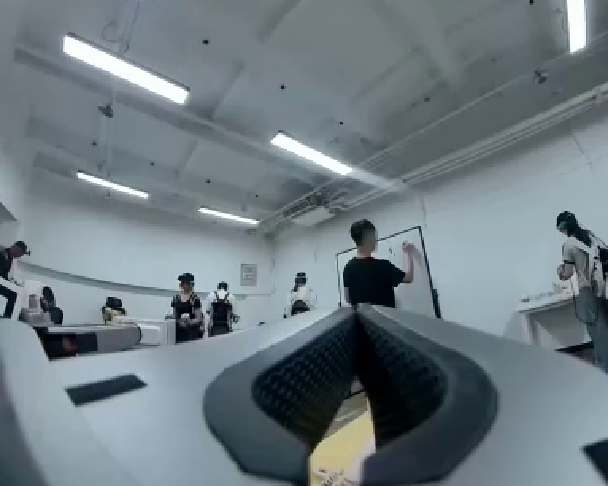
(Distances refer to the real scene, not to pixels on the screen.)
Prompt: What distance is there between pixel column 496, row 253 and pixel column 429, row 235? Answer in a sentence.
Response: Between pixel column 496, row 253 and pixel column 429, row 235, the distance is 1.10 metres.

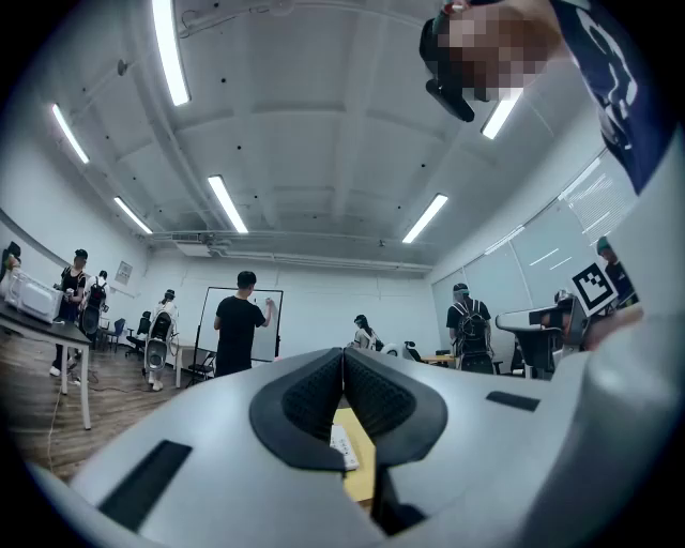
Prompt: What distance is there between pixel column 365, row 270 and the whiteboard at column 267, row 341? Answer in a sentence.
Response: Between pixel column 365, row 270 and the whiteboard at column 267, row 341, the distance is 3.09 metres.

